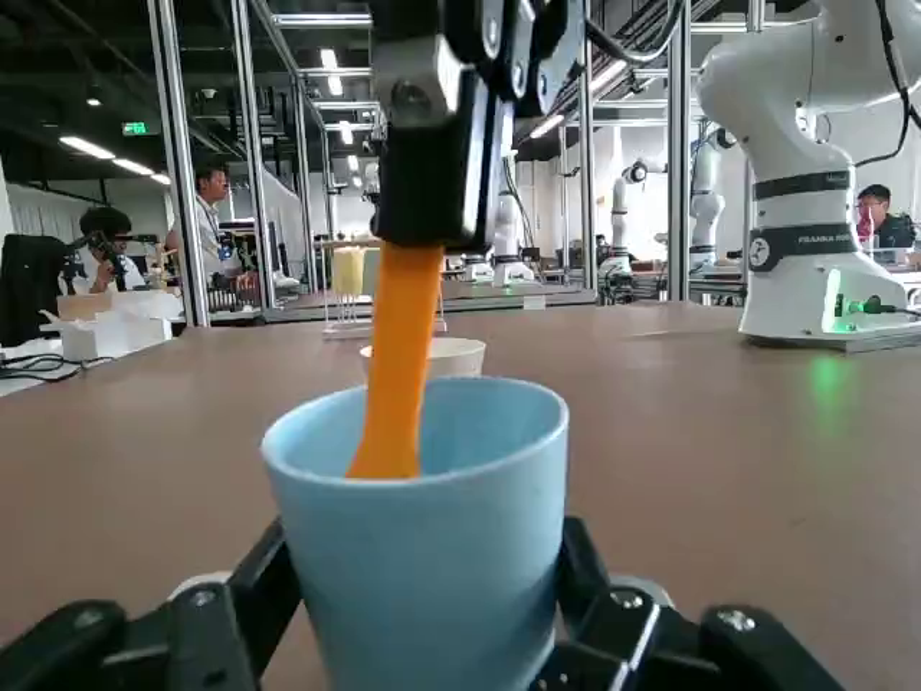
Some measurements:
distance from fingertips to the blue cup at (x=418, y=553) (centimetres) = 5.3
